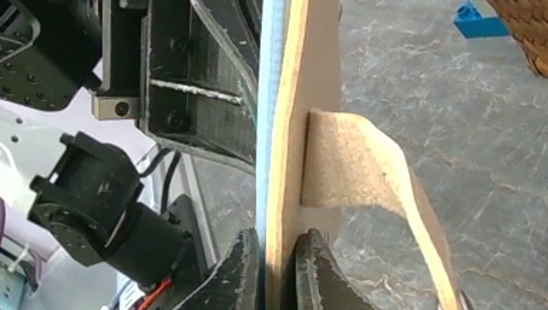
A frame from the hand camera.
Question: camera distance: the surface at (x=140, y=57) less than the surface at (x=296, y=278)? (Y/N)
Answer: N

Question: What is the depth value of the surface at (x=91, y=17)? Answer in cm. Leave out the unit.
Answer: 31.9

Question: I want to know how far the surface at (x=524, y=94) is from the camera. Answer in cm. Leave out the unit.
Answer: 39.1

Question: How far back from the lens is the surface at (x=224, y=195)? Answer in cm. Leave out the unit.
Answer: 60.9

